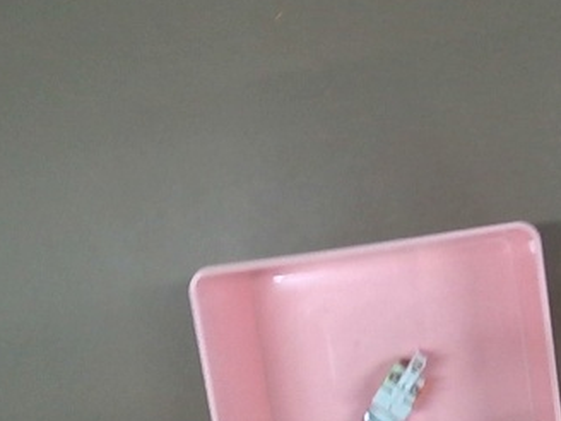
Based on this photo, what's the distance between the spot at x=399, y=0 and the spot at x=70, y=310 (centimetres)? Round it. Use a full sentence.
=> distance from the spot at x=399, y=0 to the spot at x=70, y=310 is roughly 38 cm
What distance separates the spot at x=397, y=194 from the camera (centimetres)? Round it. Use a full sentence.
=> The scene depth at the spot at x=397, y=194 is 53 cm.
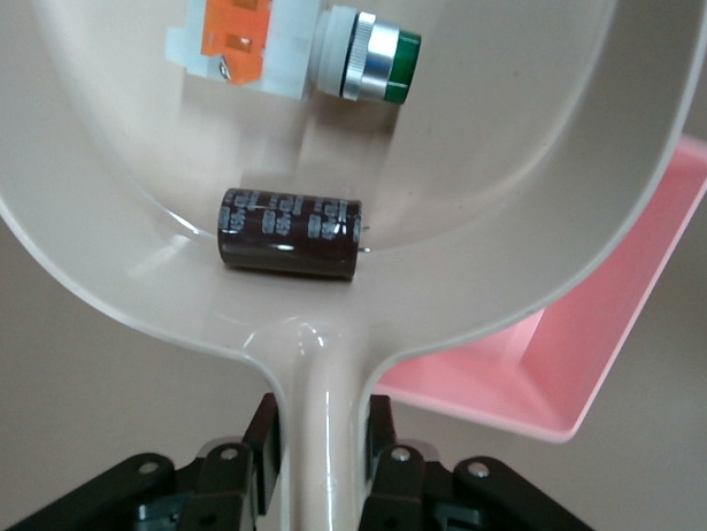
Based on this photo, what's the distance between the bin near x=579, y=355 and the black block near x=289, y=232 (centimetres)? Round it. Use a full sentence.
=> distance from the bin near x=579, y=355 to the black block near x=289, y=232 is roughly 32 cm
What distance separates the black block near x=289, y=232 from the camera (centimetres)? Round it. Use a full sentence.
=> The scene depth at the black block near x=289, y=232 is 16 cm.
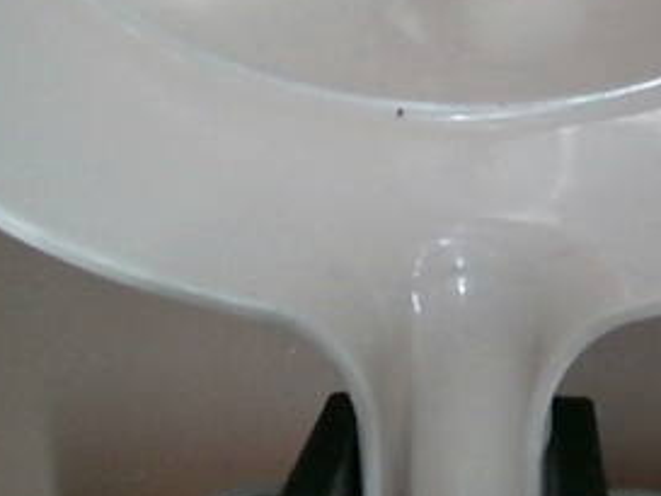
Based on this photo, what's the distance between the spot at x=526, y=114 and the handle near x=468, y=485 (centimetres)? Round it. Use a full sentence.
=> distance from the spot at x=526, y=114 to the handle near x=468, y=485 is roughly 7 cm
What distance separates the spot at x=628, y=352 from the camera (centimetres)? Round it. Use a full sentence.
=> The scene depth at the spot at x=628, y=352 is 32 cm.
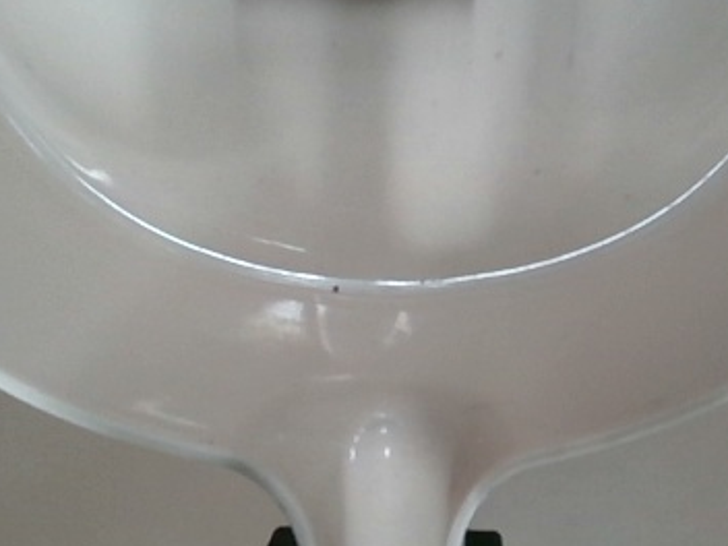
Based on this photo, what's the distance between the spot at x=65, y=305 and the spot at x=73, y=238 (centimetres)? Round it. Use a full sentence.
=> distance from the spot at x=65, y=305 to the spot at x=73, y=238 is roughly 2 cm
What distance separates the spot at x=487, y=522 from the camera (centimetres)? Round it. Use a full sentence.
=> The scene depth at the spot at x=487, y=522 is 50 cm.
